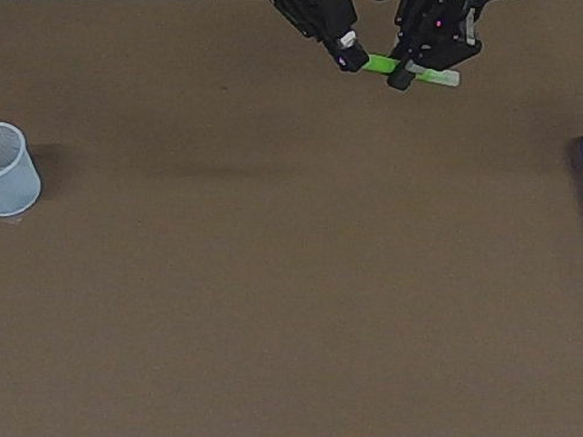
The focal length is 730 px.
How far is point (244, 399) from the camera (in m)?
0.856
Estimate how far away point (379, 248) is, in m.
0.971
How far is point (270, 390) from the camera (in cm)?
86.2
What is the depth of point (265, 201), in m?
1.011
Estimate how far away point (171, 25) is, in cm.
120.3
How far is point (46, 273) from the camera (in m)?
0.943
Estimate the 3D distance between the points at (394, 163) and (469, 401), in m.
0.341
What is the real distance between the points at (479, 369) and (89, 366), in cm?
46.9
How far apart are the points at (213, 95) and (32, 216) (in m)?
0.311
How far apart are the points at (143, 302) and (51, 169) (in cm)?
25.1
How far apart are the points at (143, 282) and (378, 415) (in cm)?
33.8
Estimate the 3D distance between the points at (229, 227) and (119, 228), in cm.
14.8
